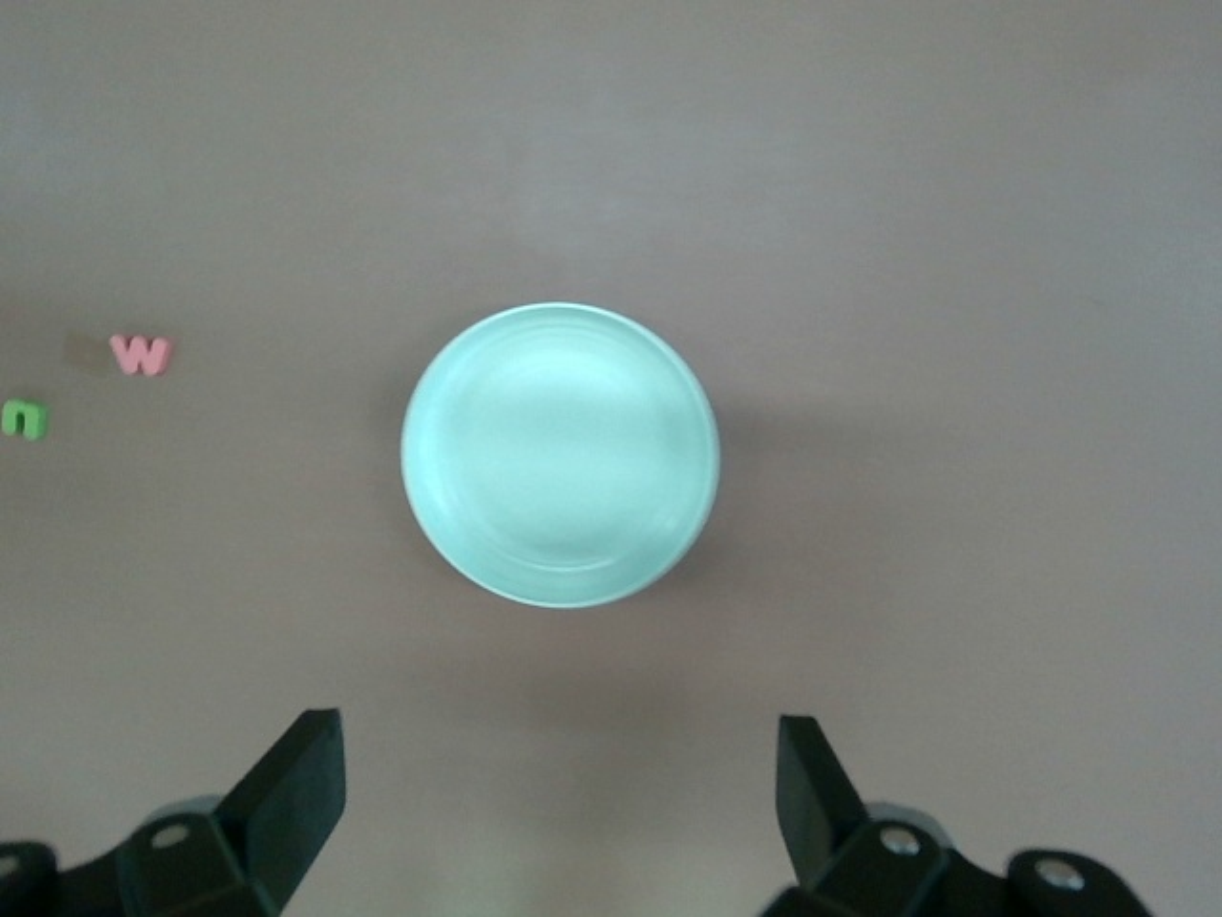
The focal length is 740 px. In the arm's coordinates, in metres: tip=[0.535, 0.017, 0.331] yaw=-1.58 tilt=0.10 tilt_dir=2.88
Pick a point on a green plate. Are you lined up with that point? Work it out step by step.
Green plate: pixel (562, 455)
Going straight down, the gripper lands at: (606, 445)
Offset right in the picture ≈ -0.030 m
Offset up in the picture ≈ -0.007 m
Picture right, in the arm's axes = (cos(yaw), sin(yaw)) = (cos(-1.58), sin(-1.58)) = (-0.009, -1.000)
Picture up, in the arm's axes = (-sin(yaw), cos(yaw)) = (1.000, -0.009)
Move = offset right × picture right + offset up × picture up = -0.030 × (-0.009, -1.000) + (-0.007) × (1.000, -0.009) = (-0.007, 0.030) m
New position = tip + move = (0.535, 0.017) + (-0.007, 0.030) = (0.528, 0.047) m
Length of the move = √((-0.007)² + 0.030²) = 0.031 m
Lined up (within 0.02 m)? 0.031 ≥ 0.02, so no
